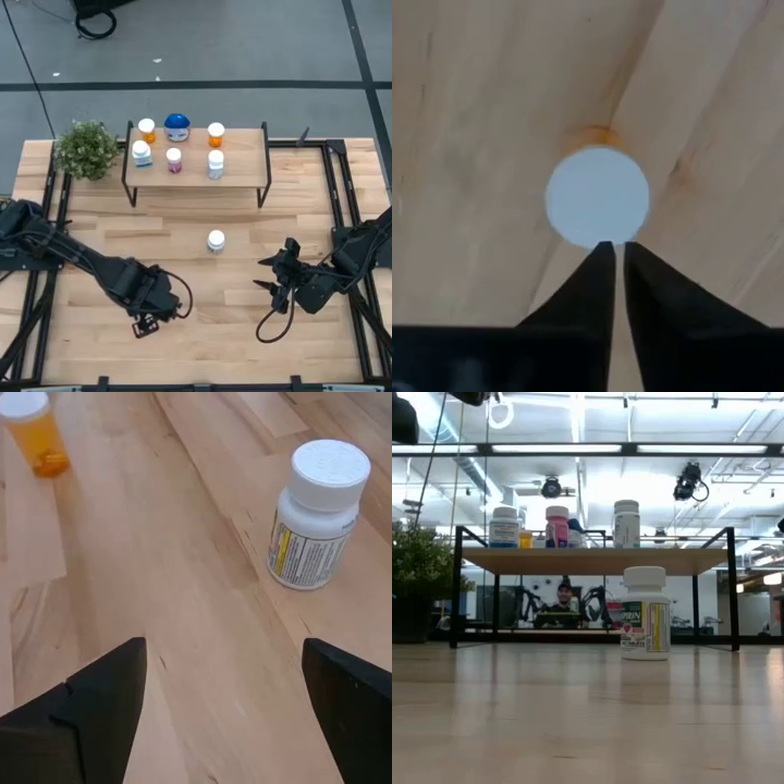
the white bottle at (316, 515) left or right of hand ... Right.
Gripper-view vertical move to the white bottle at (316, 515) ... Up.
